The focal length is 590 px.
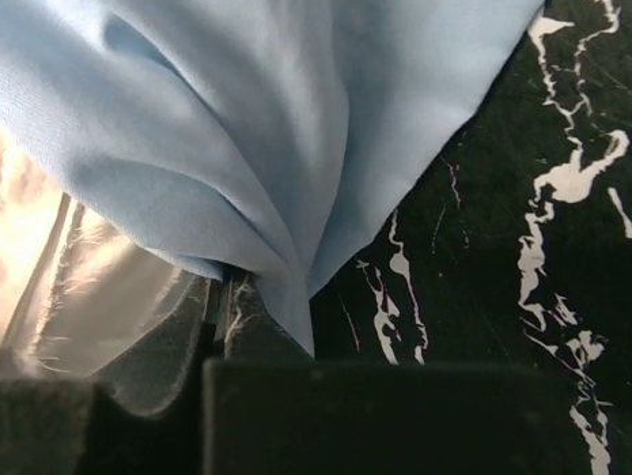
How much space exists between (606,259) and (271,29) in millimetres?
89

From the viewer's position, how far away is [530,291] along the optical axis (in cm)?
15.2

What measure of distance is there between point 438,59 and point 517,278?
5.8 cm

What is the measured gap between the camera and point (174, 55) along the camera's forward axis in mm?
117

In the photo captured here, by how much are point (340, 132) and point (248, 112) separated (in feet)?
0.091

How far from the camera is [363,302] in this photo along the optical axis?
0.195 meters

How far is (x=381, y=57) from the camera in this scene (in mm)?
150

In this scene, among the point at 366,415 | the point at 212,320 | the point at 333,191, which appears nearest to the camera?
the point at 366,415

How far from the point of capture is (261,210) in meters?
0.134

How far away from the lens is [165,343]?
9.1cm

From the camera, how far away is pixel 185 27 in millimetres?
116

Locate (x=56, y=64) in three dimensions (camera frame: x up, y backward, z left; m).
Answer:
(0.034, -0.109, 0.051)

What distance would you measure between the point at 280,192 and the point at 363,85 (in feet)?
0.121

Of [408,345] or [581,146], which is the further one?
[408,345]

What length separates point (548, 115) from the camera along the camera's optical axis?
13.5cm

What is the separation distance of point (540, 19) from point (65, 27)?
100mm

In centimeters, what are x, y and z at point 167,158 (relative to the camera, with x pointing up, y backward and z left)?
(1.6, -12.0, 3.1)

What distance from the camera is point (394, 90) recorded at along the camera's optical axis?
6.05 inches

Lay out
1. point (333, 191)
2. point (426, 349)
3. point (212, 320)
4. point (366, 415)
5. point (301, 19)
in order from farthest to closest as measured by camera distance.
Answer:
point (426, 349)
point (333, 191)
point (301, 19)
point (212, 320)
point (366, 415)

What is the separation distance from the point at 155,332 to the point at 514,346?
101 millimetres

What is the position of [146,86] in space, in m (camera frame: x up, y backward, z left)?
(0.031, -0.116, 0.035)

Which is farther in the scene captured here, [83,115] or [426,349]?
[426,349]

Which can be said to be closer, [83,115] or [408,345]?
[83,115]
